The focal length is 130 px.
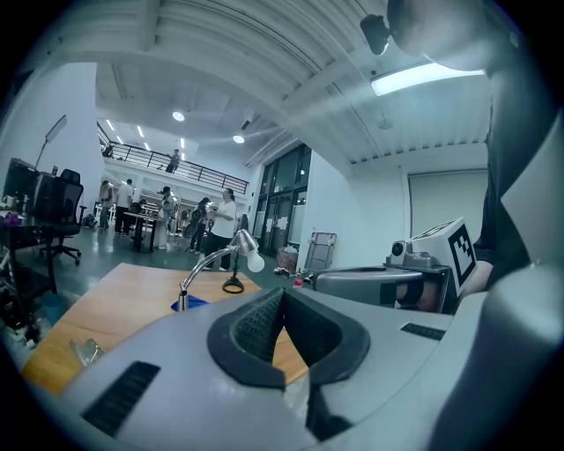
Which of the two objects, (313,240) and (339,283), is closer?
(339,283)

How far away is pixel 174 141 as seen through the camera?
3.94 meters

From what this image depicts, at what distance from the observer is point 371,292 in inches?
3.60

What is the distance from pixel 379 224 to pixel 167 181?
683.3cm

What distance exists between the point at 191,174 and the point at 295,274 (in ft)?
18.42

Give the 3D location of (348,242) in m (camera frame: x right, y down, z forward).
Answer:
(1.300, 0.366, 2.452)

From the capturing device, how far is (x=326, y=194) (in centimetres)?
302.6

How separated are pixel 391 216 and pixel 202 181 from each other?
6.50 metres

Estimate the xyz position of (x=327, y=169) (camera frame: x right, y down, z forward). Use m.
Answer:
(1.122, -1.369, 3.101)

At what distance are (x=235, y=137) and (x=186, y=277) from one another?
556.6 centimetres

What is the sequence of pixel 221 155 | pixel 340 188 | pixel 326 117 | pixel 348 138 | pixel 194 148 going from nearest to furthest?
pixel 326 117
pixel 348 138
pixel 340 188
pixel 194 148
pixel 221 155

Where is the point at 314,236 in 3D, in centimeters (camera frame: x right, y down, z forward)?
(74.2, 29.1, 306.4)

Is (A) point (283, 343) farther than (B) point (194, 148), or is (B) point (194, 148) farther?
(B) point (194, 148)

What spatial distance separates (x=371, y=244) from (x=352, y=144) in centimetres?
181.9

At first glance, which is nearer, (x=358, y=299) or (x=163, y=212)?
(x=358, y=299)

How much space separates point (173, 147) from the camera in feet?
13.14

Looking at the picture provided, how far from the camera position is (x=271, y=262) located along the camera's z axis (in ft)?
13.41

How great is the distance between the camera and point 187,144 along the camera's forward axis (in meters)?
4.42

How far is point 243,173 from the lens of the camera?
6.22m

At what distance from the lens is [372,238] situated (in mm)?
2133

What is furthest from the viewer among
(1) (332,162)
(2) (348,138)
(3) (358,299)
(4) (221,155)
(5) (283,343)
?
(4) (221,155)

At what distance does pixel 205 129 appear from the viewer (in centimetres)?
404.8

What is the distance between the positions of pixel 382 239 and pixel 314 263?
1.51 metres
